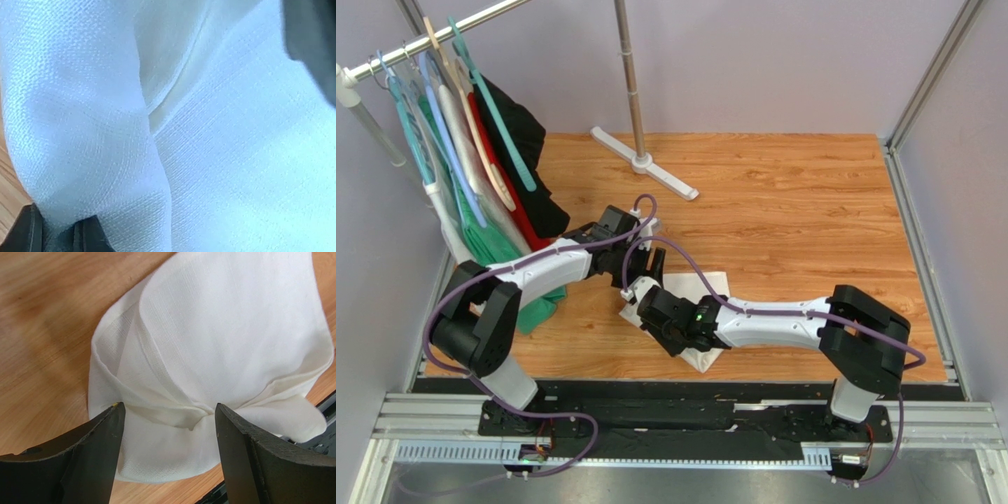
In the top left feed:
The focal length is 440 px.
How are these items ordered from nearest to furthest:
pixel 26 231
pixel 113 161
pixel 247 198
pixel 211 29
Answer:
1. pixel 26 231
2. pixel 113 161
3. pixel 211 29
4. pixel 247 198

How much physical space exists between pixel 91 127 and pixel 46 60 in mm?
23

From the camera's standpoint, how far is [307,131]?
0.542ft

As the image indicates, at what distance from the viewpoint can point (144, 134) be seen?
134 millimetres

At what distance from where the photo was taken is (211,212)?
0.170 m

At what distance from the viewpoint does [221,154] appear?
0.531ft

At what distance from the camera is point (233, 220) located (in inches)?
6.83

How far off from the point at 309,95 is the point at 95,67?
7.7cm

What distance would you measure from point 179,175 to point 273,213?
0.133 feet

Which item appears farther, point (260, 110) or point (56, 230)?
point (260, 110)

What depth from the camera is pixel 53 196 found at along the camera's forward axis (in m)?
0.119

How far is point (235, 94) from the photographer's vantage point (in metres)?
0.155

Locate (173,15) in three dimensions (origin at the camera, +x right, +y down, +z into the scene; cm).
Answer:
(0.1, -3.5, 14.4)

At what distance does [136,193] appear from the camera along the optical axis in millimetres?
132

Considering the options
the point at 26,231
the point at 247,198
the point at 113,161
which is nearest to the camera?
the point at 26,231

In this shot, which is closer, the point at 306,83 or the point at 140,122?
the point at 140,122

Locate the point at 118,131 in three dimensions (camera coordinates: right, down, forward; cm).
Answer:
(-1.4, 0.1, 12.5)

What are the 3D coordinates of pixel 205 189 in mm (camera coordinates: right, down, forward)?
(13, 23, 166)

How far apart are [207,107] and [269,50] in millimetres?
26

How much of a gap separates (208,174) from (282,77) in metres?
0.041

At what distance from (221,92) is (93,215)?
0.207 ft

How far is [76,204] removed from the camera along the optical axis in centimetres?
11.8

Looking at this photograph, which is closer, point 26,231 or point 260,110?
point 26,231
